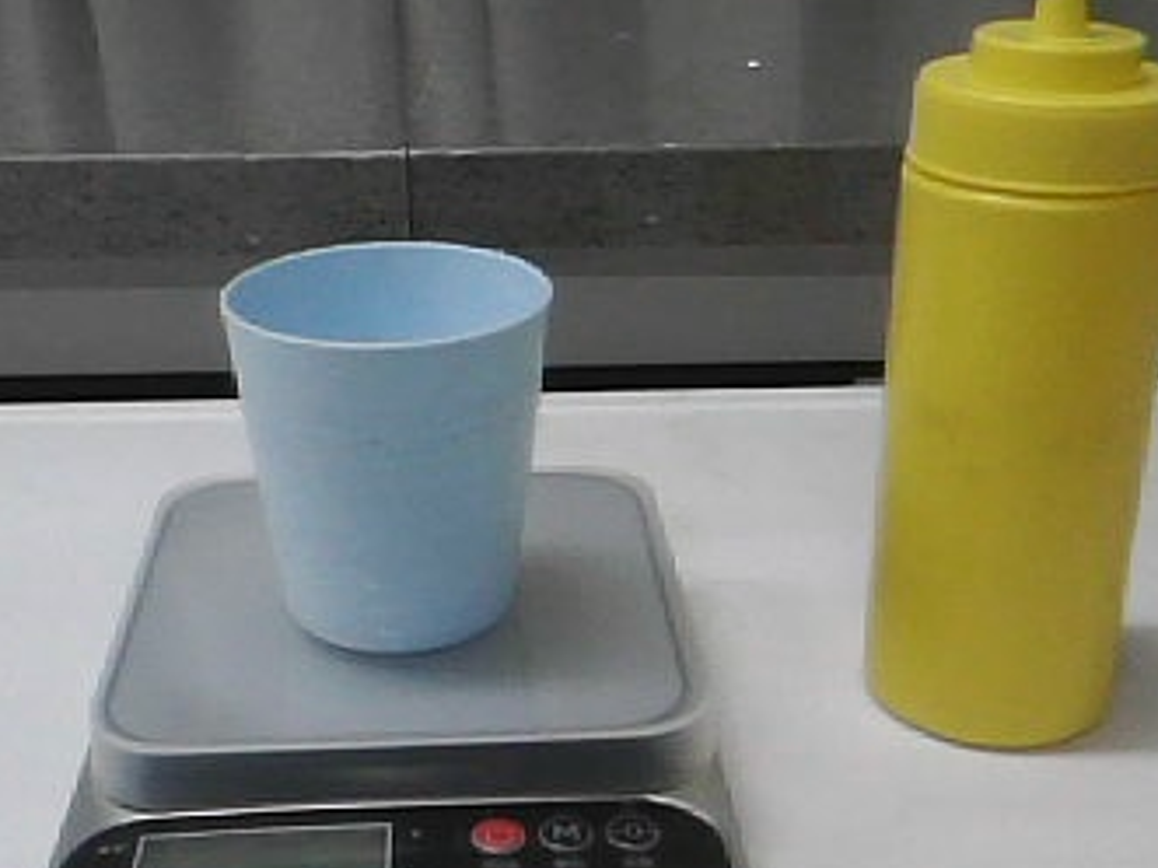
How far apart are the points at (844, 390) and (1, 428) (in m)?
0.319
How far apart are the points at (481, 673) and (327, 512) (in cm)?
5.8
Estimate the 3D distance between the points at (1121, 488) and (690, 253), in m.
0.273
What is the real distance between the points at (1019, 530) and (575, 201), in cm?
27.6
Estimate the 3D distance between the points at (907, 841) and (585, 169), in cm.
31.4
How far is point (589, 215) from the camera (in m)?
0.638
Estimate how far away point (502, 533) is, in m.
0.400
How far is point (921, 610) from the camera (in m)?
0.429
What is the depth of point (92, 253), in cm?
63.7
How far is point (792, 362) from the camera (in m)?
0.675
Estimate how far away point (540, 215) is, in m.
0.637
